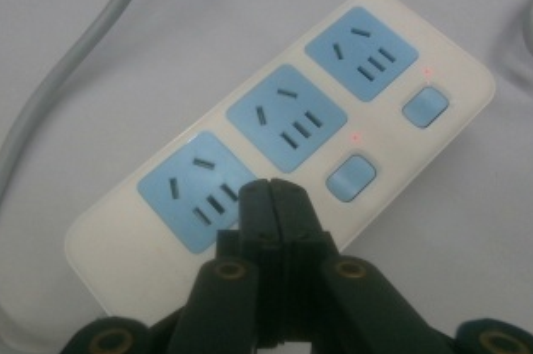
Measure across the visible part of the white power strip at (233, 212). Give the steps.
Physical span ≈ 16.5 cm
Endpoints: (110, 312), (448, 40)
Apparent span = √((448 - 110)² + (312 - 40)²) = 434 px
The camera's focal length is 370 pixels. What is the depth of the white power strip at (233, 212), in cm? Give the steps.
Depth = focal length · physical span / apparent span = 370 · 16.5 / 434 = 14.1 cm
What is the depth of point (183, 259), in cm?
12.4
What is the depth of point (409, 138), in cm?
13.7
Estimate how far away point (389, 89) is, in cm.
14.3
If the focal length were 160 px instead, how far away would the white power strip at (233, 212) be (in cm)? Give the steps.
Depth = focal length · physical span / apparent span = 160 · 16.5 / 434 = 6.1 cm
